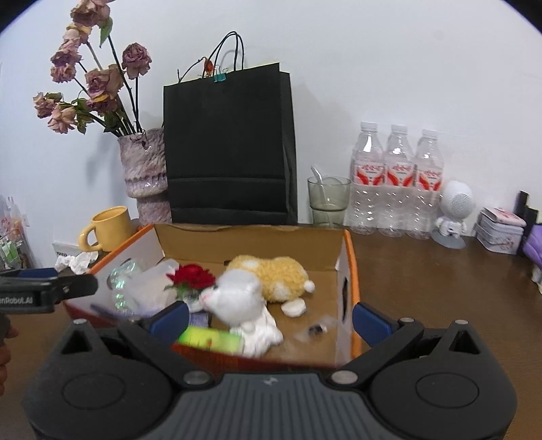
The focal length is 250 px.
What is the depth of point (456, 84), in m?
0.34
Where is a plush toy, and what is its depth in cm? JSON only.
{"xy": [234, 300], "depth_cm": 23.9}
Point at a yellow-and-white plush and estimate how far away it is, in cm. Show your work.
Position in the image: (285, 280)
Edge pixels: (269, 301), (271, 259)
Apparent span = √((271 - 269)² + (301 - 259)²) = 42 px
True span ≈ 5.3 cm
Depth = focal length · true span / apparent span = 250 · 5.3 / 42 = 31.5 cm
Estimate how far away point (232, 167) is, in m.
0.44
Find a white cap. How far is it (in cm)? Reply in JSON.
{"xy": [396, 129], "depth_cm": 40.7}
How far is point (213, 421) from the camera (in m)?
0.04
